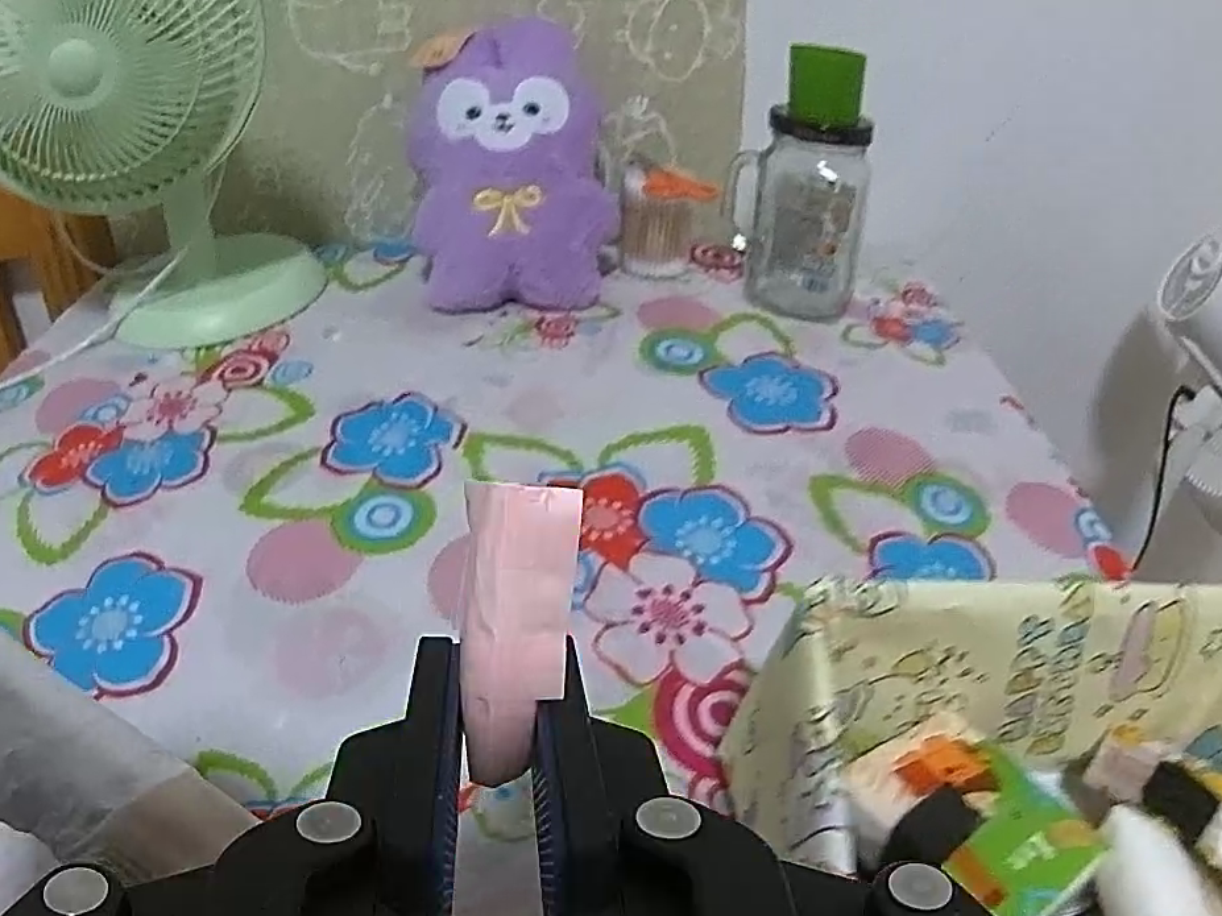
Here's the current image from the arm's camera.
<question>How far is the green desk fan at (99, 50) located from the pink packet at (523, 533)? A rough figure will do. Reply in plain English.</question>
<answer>The distance of the green desk fan at (99, 50) from the pink packet at (523, 533) is about 17 in.</answer>
